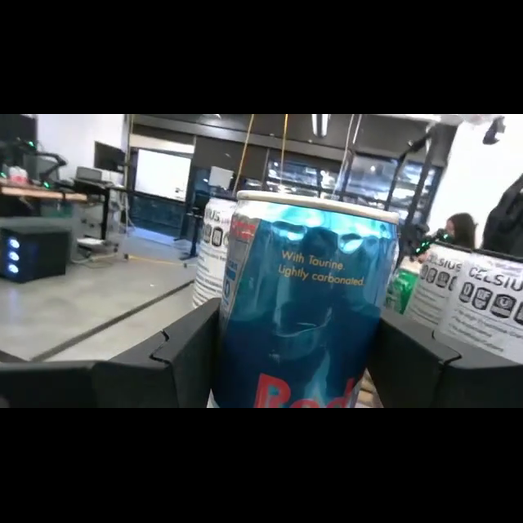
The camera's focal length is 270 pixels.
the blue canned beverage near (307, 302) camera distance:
7.0cm.
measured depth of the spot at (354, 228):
7.0cm.
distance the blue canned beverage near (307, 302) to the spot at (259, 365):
2.2cm.
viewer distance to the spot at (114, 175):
308.8cm.
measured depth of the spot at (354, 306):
7.3cm.
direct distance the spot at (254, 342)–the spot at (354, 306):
2.9cm.
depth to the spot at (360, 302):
7.3cm.
